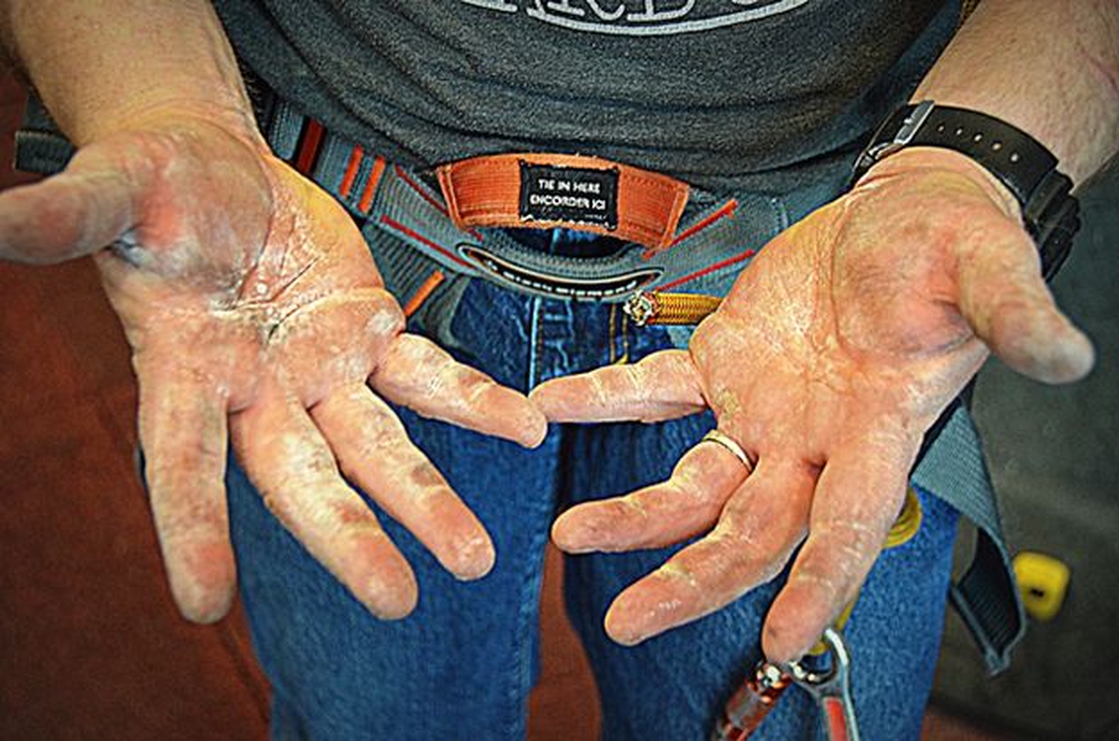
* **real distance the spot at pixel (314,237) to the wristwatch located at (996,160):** 24.8 cm
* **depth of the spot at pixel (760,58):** 76.7 cm
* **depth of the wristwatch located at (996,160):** 70.5 cm
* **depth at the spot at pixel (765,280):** 73.3 cm
